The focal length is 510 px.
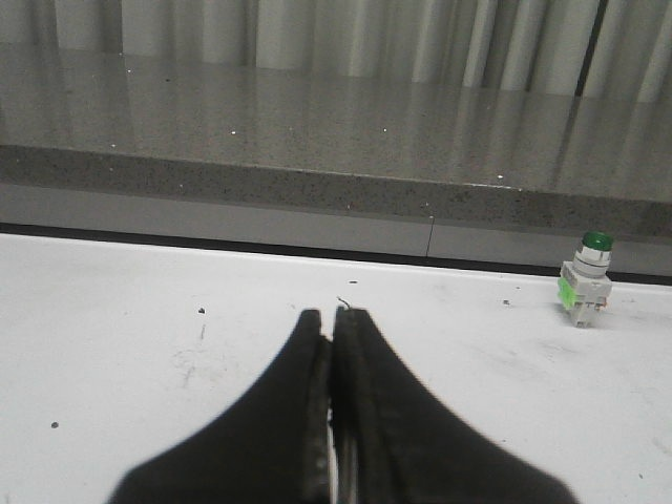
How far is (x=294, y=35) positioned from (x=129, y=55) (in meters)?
0.339

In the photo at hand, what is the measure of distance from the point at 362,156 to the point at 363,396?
48.2 cm

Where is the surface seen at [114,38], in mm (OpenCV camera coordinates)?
(-466, -400, 1091)

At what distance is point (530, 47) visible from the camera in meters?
1.059

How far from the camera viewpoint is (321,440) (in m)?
0.075

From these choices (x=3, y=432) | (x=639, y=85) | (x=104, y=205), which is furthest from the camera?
(x=639, y=85)

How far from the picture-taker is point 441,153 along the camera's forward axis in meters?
0.588

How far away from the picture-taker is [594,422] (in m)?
0.357

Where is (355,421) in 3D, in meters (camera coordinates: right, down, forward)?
(0.003, 0.031, 0.084)

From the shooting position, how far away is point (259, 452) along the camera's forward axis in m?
0.064

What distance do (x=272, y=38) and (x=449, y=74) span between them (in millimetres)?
378

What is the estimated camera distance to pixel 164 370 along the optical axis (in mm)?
367

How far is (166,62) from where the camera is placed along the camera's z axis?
1.022 meters

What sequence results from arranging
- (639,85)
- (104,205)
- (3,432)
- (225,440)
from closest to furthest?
1. (225,440)
2. (3,432)
3. (104,205)
4. (639,85)

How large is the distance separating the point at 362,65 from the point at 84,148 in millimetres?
692

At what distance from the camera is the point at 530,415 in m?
0.358

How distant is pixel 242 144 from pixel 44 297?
239 millimetres

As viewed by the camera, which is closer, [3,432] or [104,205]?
[3,432]

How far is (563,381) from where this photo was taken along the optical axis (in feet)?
1.290

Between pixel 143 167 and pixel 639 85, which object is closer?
pixel 143 167

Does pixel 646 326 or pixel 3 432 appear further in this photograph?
pixel 646 326

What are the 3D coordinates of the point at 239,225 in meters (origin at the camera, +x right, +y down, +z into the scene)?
(-0.101, -0.004, 0.534)

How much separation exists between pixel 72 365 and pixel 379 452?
1.166ft
